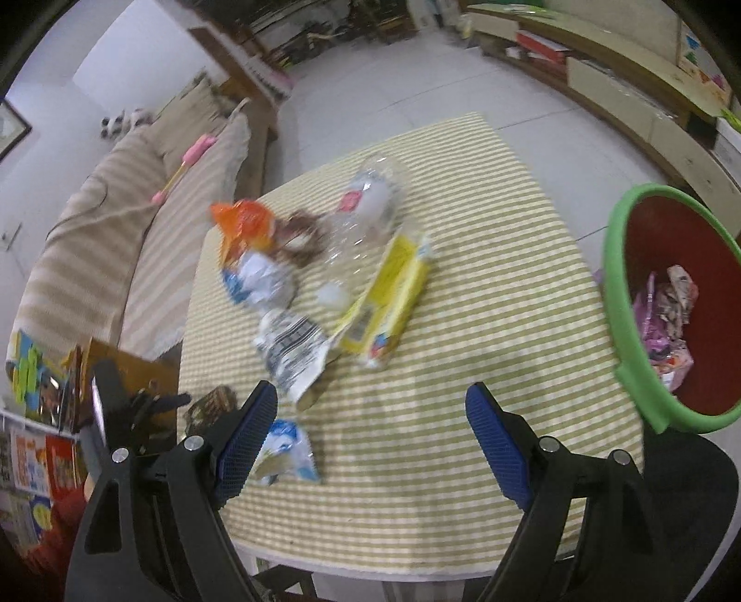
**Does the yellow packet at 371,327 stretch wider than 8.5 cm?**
No.

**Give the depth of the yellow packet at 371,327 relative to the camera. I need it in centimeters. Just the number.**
25.2

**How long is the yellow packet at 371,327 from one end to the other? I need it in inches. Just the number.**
4.8

